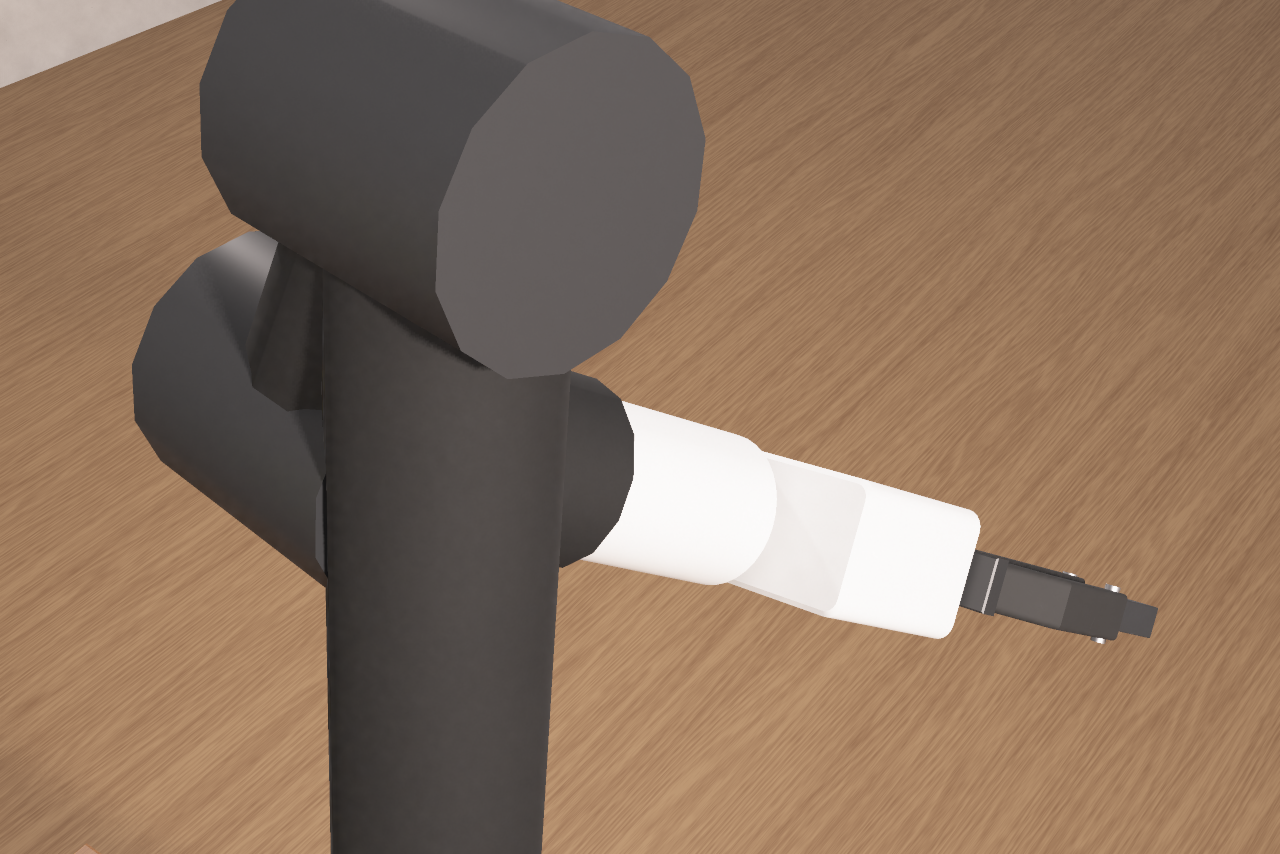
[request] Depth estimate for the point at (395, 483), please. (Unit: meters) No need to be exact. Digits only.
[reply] 0.34
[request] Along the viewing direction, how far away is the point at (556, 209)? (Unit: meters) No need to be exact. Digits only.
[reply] 0.31
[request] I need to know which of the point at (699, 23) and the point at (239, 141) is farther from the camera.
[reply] point at (699, 23)
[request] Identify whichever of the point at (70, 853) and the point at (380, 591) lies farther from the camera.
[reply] point at (70, 853)
